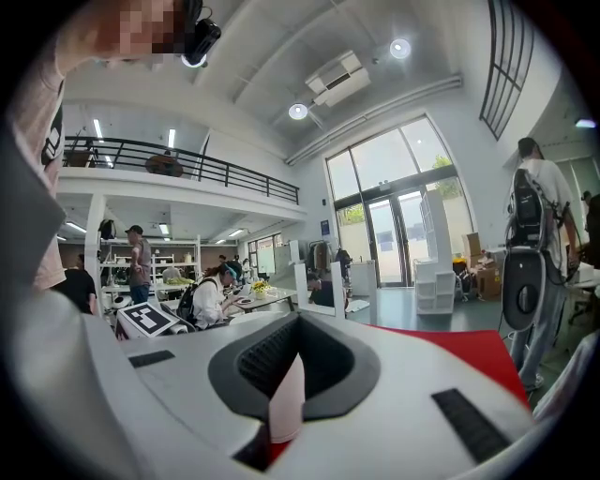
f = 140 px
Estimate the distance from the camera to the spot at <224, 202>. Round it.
2.8 metres

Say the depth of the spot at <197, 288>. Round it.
1.0 metres

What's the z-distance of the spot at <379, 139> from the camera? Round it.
3.2 metres

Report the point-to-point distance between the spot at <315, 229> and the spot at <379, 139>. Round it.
3.3 metres

